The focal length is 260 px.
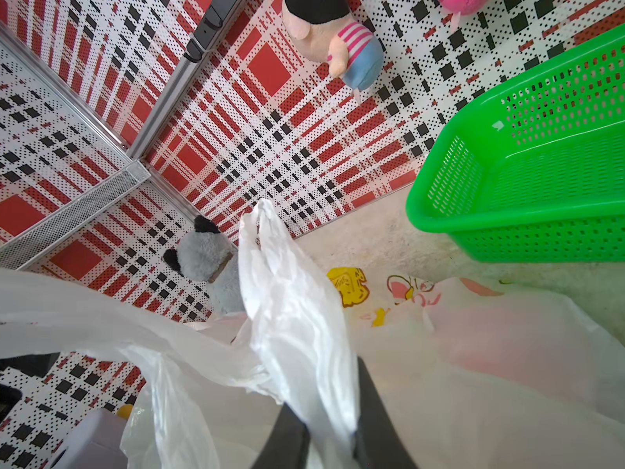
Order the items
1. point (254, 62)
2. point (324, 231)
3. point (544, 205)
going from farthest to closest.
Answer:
point (324, 231) > point (254, 62) > point (544, 205)

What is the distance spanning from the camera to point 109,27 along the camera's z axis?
0.595 m

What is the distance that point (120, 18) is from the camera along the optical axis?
57.2 cm

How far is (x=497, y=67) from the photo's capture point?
0.422 metres

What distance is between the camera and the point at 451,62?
44.0cm

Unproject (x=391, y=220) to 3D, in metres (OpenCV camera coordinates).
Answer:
(0.160, -0.026, 0.517)

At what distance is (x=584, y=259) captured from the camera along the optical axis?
0.223 m

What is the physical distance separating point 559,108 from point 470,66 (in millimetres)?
164

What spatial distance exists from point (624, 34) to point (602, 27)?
0.139 m

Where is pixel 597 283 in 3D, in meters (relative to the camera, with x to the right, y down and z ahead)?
(0.249, 0.040, 0.215)

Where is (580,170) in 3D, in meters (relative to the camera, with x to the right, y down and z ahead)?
(0.328, -0.072, 0.300)

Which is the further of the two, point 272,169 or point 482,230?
point 272,169

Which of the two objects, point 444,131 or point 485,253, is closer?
point 485,253

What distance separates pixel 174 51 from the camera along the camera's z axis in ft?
1.902

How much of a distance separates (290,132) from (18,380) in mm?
749

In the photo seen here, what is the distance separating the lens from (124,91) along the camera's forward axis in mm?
693

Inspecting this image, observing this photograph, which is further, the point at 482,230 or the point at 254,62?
the point at 254,62

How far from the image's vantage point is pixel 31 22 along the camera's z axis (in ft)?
2.163

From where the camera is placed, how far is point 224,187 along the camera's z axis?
82.0 cm

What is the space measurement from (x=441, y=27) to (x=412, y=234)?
0.320 meters

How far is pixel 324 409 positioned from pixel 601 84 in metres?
0.459

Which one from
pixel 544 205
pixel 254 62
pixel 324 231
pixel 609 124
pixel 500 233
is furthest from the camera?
pixel 324 231

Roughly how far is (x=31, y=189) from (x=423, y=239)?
2.923ft
